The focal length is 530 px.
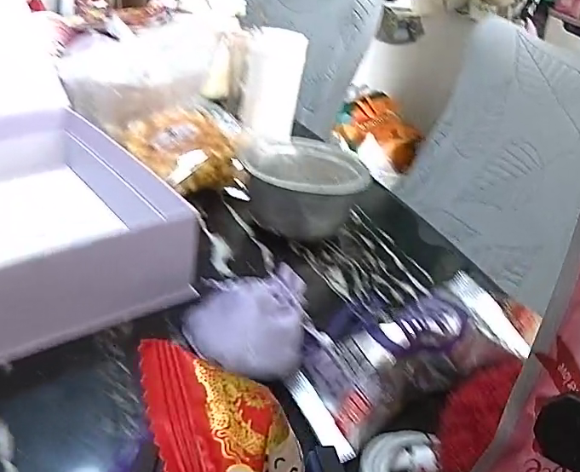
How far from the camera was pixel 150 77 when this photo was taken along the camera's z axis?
0.42 metres

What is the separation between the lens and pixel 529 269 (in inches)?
23.16

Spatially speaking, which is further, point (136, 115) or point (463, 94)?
point (463, 94)

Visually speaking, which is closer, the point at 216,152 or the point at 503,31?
the point at 216,152

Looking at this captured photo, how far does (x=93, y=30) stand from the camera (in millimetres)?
555

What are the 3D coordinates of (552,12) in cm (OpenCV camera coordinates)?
(91.0, -79.9, 153.2)

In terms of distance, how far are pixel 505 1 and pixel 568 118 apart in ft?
6.67

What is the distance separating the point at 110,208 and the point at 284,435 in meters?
0.32

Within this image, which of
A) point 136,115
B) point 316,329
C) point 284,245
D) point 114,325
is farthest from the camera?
point 136,115

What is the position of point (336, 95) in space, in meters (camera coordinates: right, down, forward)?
(0.075, -0.219, 0.795)

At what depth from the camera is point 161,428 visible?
0.08m

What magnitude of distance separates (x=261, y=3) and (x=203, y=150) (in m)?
0.66

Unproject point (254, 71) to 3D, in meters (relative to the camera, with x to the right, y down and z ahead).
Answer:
(-0.031, -0.160, 0.490)

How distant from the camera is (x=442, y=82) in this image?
7.503 feet

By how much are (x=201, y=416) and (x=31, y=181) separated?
389mm

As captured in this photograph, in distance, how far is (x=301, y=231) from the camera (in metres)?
0.38

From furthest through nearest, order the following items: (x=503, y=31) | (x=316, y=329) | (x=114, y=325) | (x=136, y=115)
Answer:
1. (x=503, y=31)
2. (x=136, y=115)
3. (x=316, y=329)
4. (x=114, y=325)

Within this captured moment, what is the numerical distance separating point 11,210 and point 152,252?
0.16 meters

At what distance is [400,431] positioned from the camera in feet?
0.83

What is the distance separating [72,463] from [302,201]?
227mm

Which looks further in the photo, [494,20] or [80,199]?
[494,20]

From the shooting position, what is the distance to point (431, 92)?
232.6 centimetres

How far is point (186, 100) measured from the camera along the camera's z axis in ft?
1.51
